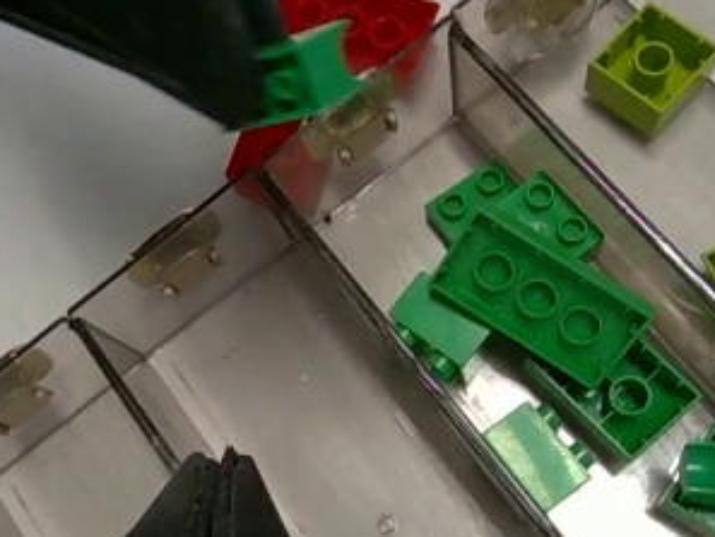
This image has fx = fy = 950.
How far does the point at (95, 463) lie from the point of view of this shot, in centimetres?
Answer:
35.5
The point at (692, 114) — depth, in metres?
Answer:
0.369
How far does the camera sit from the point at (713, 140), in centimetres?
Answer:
36.4
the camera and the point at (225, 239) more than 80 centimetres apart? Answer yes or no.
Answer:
no
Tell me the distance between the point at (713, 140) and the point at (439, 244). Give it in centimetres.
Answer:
10.5
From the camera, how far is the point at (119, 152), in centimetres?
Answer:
39.7
